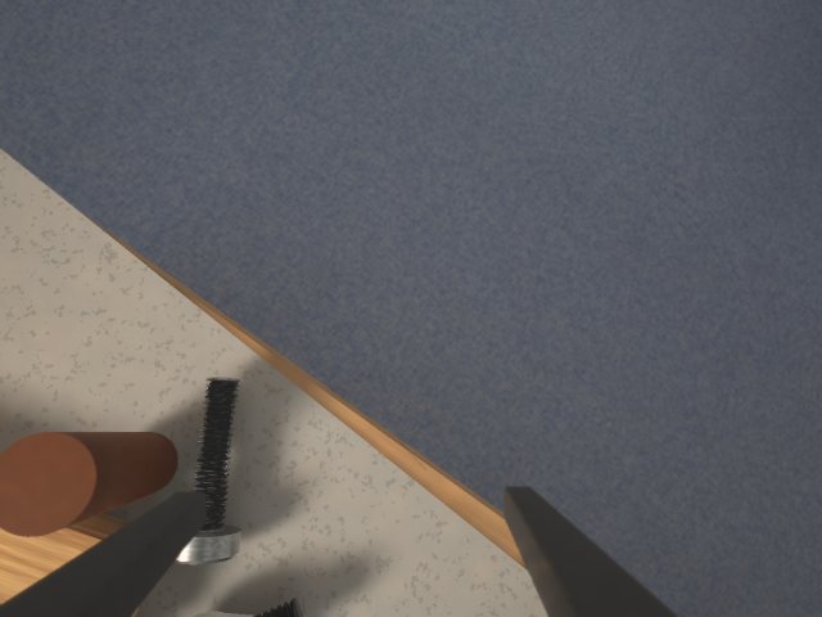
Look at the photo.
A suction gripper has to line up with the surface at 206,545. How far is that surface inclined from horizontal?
Approximately 13 deg
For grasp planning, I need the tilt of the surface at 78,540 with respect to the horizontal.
Approximately 1 deg
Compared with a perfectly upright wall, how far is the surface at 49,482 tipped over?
Approximately 90 deg
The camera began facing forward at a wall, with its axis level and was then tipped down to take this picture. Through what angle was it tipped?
Approximately 72 deg
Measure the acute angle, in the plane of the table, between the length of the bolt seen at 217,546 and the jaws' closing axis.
Approximately 88 deg
